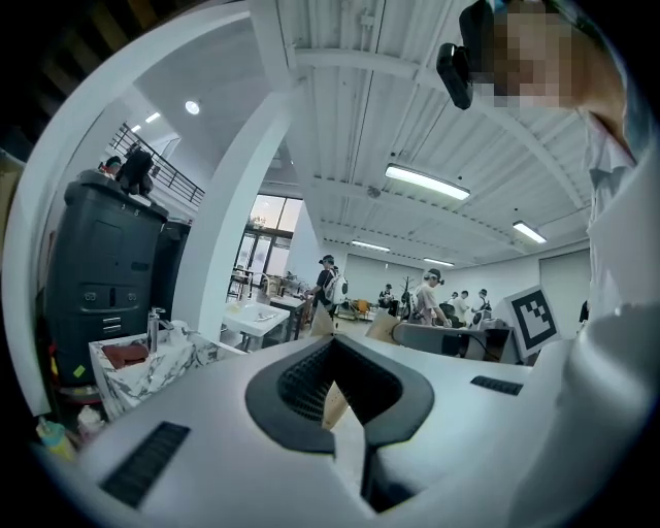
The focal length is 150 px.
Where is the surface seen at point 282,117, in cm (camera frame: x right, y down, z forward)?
(-38.0, -112.1, 95.1)

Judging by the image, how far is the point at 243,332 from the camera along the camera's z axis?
0.878 m

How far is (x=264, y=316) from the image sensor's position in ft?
4.272

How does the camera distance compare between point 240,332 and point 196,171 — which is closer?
point 240,332

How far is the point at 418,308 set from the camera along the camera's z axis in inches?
80.68

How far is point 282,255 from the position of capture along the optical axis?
6.195 m

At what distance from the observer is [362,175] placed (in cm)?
234.6

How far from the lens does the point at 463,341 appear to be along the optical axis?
111 millimetres

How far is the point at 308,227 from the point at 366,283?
10.199 ft

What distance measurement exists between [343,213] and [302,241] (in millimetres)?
2646

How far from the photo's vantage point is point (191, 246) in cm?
72.0

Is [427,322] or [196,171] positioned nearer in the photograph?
[427,322]

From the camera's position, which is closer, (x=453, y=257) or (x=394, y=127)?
(x=394, y=127)

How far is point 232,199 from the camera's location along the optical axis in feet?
2.506

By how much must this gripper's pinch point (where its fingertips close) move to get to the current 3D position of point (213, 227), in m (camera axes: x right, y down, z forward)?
(-0.645, -0.223, 0.623)

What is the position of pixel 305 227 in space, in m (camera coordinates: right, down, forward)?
(-0.972, -1.241, 6.117)

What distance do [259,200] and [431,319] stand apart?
295.97 inches

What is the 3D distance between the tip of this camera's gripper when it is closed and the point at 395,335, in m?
0.098

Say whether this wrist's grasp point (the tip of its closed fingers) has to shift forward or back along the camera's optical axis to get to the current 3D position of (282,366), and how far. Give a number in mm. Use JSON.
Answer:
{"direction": "back", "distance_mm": 48}

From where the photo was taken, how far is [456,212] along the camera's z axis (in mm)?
2536

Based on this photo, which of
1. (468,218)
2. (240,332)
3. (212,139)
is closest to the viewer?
(240,332)

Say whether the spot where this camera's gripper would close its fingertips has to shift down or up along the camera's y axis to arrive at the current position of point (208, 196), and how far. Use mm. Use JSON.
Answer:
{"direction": "up", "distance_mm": 431}

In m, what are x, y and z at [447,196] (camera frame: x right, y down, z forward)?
(2.010, -1.065, 2.205)

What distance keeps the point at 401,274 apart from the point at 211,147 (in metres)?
8.287

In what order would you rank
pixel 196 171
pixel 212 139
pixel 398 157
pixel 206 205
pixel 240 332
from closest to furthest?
pixel 206 205, pixel 240 332, pixel 398 157, pixel 212 139, pixel 196 171

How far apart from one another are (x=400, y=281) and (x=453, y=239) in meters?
2.068

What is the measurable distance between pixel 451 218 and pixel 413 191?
1.014m
